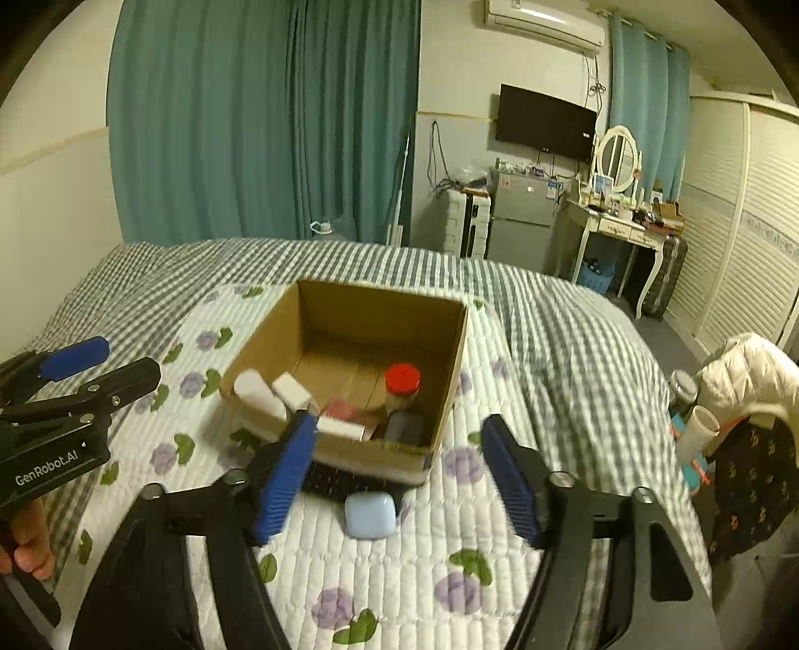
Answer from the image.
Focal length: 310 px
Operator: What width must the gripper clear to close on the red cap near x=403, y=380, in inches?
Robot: 1.4in
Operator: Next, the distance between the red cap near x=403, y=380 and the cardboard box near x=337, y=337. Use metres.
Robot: 0.167m
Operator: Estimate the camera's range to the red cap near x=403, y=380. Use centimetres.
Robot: 31.7cm
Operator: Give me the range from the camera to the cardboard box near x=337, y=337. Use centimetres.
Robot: 44.7cm
